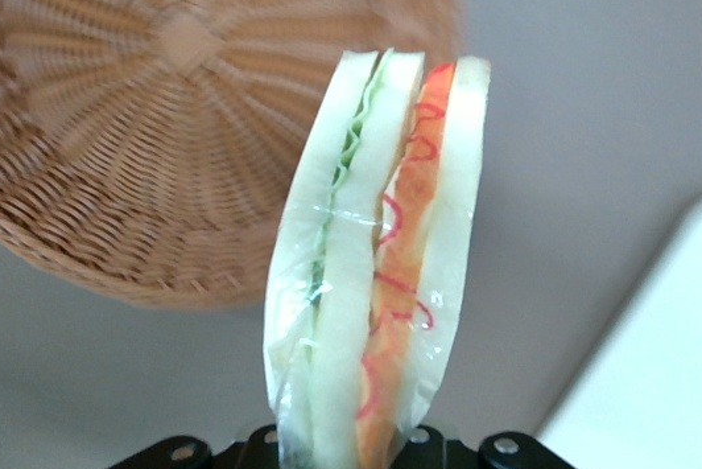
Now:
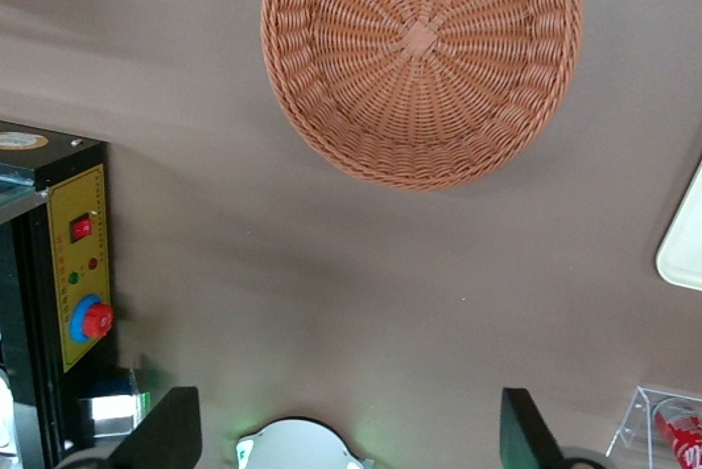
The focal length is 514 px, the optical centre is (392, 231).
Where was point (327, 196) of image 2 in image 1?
[14, 271]
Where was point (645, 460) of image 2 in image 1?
out of view
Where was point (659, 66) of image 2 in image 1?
[570, 179]
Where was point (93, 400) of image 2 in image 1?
out of view
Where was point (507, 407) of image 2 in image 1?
on the gripper
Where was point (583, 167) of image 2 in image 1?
hidden
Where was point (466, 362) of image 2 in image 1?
out of view
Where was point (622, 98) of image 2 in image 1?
[508, 215]
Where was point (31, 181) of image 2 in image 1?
out of view
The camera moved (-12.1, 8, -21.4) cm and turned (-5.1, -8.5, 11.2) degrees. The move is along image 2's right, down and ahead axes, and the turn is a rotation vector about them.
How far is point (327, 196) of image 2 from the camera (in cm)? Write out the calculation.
Match in image 1: (14, 271)
Lens distortion: small
Without the rotation = (14, 271) rotated by (5.1, 8.5, -11.2) degrees = (132, 283)
Parallax in x = 132 - 327 = -195 px
Pixels from centre = 132 - 392 = -260 px
Depth = (focal length * move right - pixels from centre * move ahead) / parallax = (514 * (-12.1) - (-260) * (-21.4)) / (-195) = (-6219.4 - 5564) / (-195) = -11783.4 / (-195) = 60.4 cm
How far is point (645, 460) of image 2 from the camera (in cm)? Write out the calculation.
Match in image 1: out of view, so can't triangulate
Estimated depth ~ 71.3 cm
